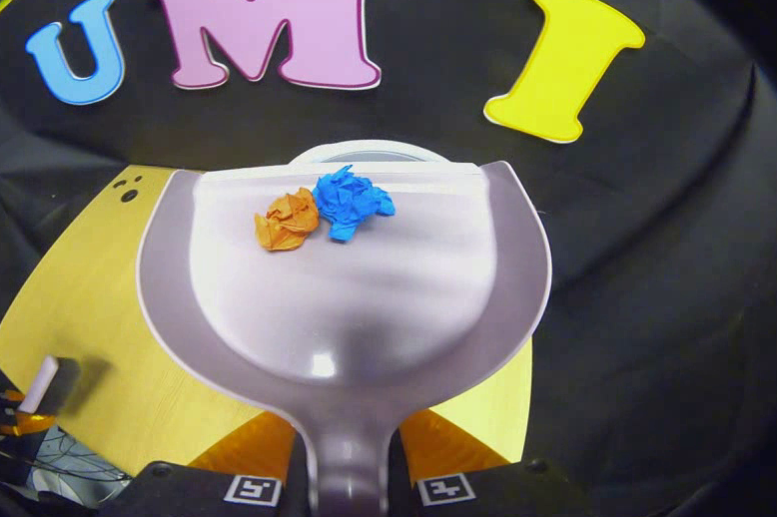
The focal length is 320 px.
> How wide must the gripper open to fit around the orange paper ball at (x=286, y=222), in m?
0.038 m.
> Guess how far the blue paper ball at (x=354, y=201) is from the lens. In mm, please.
166 mm.
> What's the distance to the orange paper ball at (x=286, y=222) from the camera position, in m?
0.170 m.
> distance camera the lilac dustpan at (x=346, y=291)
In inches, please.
6.4 in.
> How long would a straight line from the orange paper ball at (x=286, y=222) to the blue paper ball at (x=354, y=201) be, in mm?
39 mm.
